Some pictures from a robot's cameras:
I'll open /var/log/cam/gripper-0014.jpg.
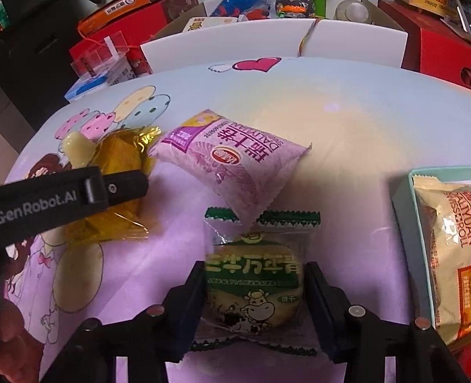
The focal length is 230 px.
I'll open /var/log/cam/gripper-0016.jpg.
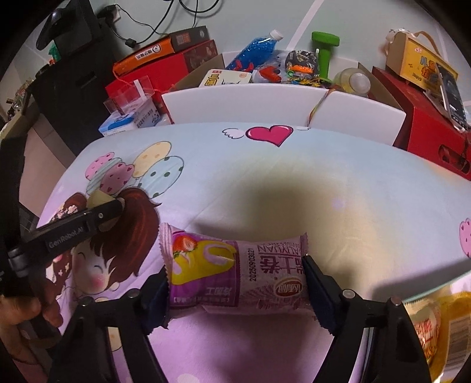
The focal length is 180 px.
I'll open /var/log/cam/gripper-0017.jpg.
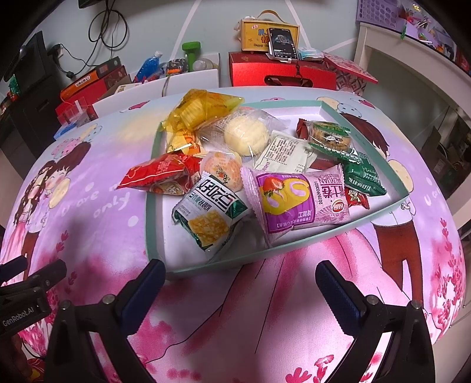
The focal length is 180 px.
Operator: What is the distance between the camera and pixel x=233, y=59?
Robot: 0.408 meters
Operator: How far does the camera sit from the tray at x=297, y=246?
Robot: 0.139 meters
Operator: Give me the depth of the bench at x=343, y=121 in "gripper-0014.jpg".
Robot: 0.170 meters
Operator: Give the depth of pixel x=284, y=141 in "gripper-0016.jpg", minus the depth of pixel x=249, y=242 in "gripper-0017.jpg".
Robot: 0.031 meters
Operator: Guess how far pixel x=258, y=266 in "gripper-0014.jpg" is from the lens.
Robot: 0.100 meters
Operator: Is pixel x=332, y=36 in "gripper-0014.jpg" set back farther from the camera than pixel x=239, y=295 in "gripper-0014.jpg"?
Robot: yes
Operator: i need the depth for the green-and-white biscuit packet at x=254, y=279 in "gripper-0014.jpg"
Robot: 0.097 meters
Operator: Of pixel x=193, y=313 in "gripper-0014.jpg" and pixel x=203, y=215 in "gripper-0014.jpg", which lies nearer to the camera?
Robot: pixel x=193, y=313 in "gripper-0014.jpg"
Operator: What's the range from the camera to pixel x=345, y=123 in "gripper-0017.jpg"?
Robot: 0.236 meters
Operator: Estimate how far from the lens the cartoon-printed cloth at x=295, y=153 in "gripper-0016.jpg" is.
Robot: 0.181 meters
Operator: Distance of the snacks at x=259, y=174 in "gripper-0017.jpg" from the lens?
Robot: 0.143 meters
